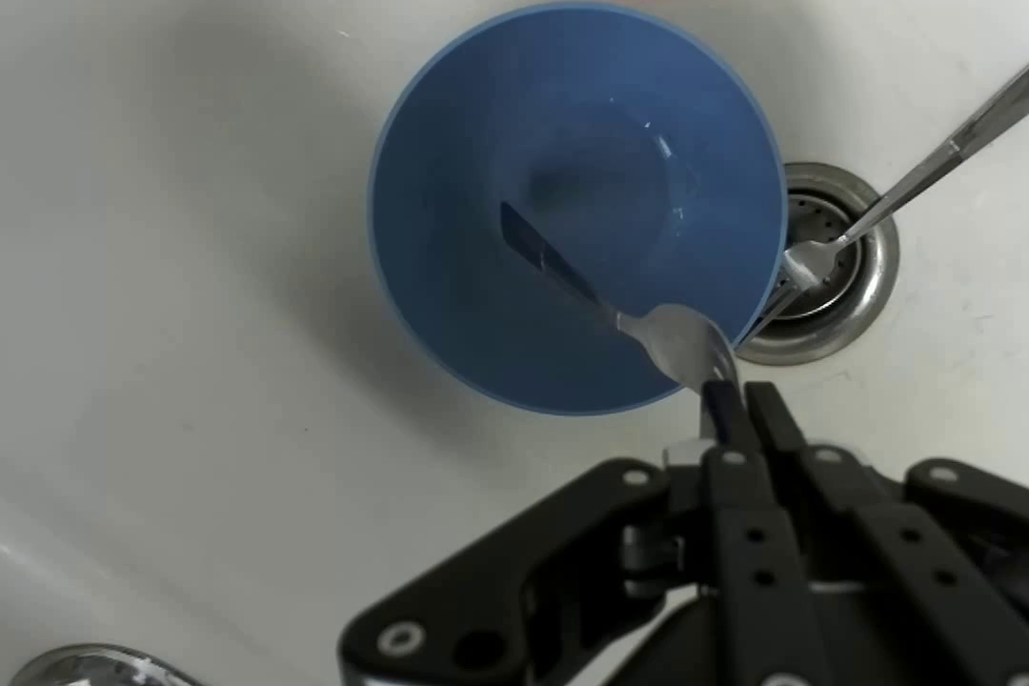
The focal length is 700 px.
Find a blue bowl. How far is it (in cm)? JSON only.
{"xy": [450, 191], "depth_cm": 32.0}
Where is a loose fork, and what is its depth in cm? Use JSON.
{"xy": [906, 191], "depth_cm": 34.7}
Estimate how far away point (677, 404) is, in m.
0.397
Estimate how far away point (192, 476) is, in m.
0.234
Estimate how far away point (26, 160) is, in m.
0.241
